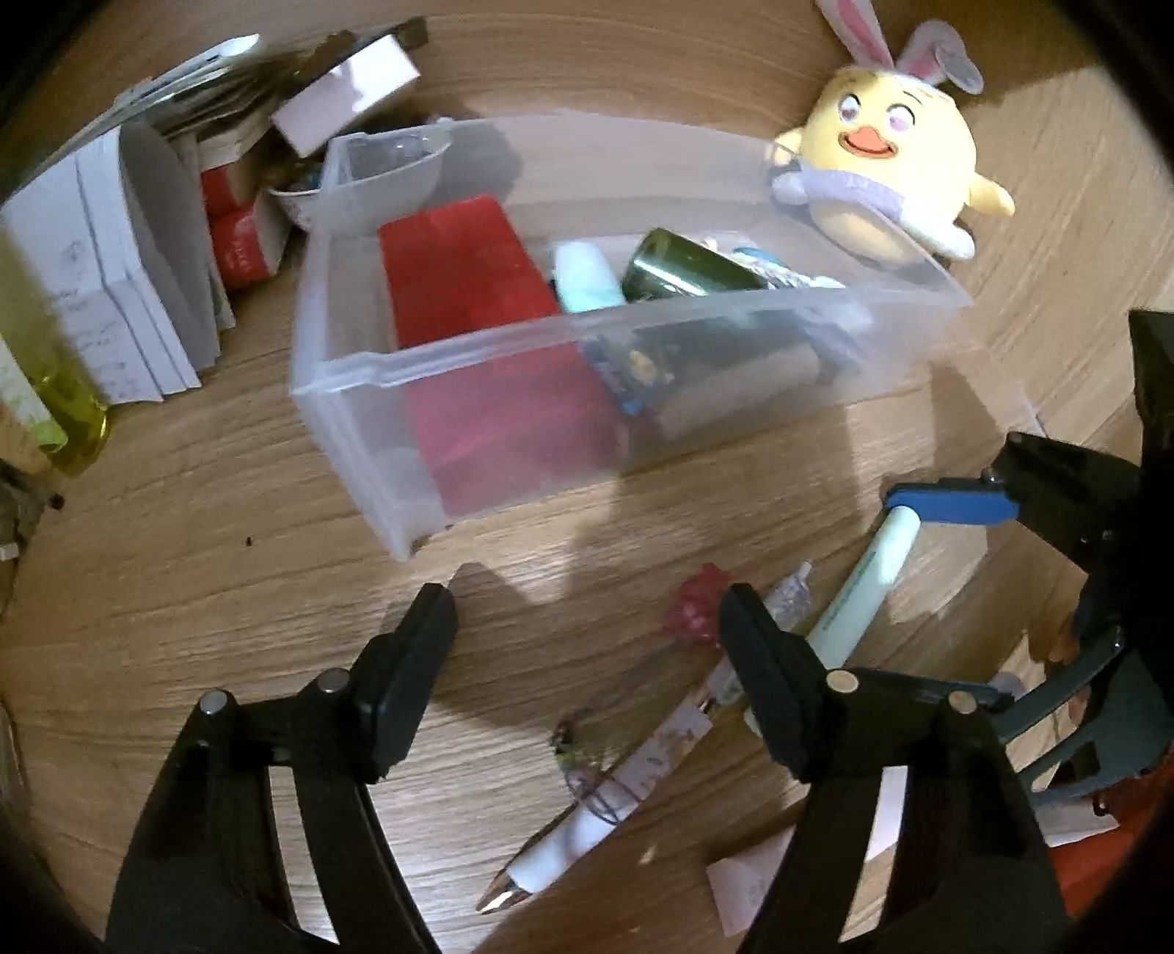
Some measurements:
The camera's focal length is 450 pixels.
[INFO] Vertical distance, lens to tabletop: 5 inches
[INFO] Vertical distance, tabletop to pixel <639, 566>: 0 inches
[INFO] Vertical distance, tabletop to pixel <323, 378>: 3 inches
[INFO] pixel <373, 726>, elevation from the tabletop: 2 inches
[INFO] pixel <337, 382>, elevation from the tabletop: 3 inches
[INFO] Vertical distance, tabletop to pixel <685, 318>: 3 inches
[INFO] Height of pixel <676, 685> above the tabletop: 0 inches
